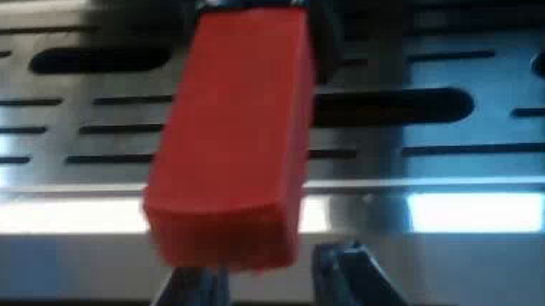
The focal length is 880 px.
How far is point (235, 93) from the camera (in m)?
0.139
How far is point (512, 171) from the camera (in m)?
0.250
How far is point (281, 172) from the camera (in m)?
0.125
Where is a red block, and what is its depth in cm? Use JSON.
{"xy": [222, 192], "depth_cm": 12.4}
